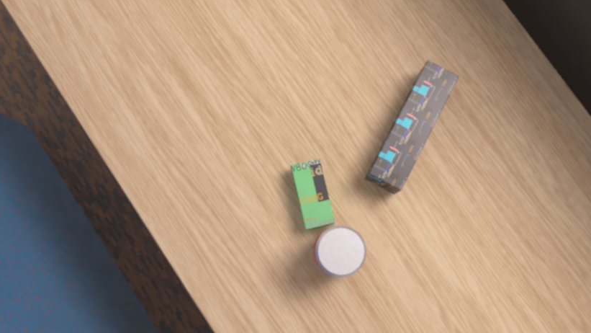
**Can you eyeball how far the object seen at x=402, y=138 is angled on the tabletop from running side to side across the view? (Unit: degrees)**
62

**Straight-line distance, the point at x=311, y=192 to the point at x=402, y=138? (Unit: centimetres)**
16.6

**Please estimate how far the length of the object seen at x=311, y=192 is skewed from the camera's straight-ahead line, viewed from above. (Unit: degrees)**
14

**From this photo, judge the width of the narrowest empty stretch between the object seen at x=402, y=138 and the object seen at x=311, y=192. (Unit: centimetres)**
6.7

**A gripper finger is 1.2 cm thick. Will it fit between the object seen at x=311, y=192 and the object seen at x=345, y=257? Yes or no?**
no

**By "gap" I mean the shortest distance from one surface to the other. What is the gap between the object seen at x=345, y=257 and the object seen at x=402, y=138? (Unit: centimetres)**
9.0

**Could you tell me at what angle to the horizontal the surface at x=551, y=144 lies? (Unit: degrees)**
0

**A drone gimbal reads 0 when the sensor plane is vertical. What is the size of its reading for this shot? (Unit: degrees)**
82

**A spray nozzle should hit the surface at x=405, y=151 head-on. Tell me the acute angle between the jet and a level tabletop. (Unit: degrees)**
90

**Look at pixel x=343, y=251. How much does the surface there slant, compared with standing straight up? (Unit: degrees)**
90

